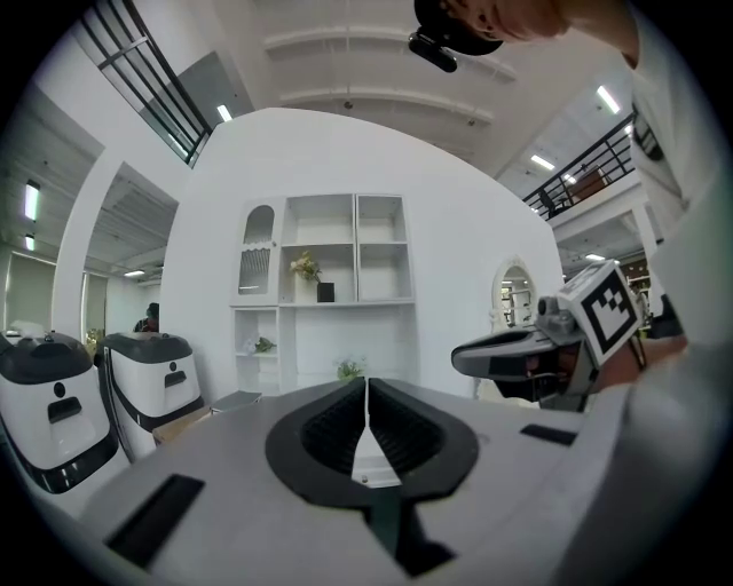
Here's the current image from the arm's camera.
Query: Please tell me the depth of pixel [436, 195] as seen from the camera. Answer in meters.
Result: 1.239m
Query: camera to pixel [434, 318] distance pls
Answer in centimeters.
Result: 109.3cm
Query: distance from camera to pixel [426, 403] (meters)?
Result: 0.070m
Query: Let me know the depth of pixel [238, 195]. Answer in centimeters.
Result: 112.9cm
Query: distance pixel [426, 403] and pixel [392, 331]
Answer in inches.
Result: 40.6in
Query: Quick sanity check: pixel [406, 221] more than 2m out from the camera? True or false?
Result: false
